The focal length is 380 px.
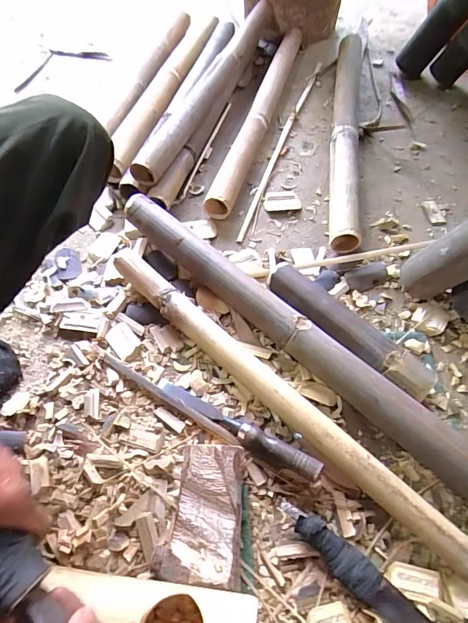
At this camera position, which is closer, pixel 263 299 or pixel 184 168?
pixel 263 299

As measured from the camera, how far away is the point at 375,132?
77.7 cm

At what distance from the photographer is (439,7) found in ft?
2.55

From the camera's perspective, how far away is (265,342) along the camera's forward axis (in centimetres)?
56.6

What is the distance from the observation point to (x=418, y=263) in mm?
560

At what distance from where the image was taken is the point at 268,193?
0.71 metres

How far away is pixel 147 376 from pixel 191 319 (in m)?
0.10

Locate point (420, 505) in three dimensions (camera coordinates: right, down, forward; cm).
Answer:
(20.6, 21.5, 41.9)

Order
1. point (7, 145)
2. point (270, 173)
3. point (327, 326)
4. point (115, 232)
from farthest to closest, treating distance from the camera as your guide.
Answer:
point (270, 173), point (115, 232), point (327, 326), point (7, 145)

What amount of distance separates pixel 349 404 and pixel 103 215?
20.84 inches

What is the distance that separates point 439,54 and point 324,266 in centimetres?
62.1

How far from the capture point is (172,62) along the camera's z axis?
2.813ft

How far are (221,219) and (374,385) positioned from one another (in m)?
0.40

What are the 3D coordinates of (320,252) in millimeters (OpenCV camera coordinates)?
(146, -100, 641)

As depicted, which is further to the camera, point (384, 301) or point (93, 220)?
point (93, 220)

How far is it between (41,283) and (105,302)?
12.0 centimetres

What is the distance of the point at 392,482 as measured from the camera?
0.43 m

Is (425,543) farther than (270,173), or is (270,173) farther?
(270,173)

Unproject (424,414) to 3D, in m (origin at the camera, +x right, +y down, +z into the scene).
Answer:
(0.225, 0.122, 0.448)

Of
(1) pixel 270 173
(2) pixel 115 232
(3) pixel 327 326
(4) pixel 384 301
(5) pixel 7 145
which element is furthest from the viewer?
(1) pixel 270 173

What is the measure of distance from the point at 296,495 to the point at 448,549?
0.539 ft

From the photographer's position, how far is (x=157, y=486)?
46.9cm

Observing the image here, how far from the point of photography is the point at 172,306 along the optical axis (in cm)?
54.5
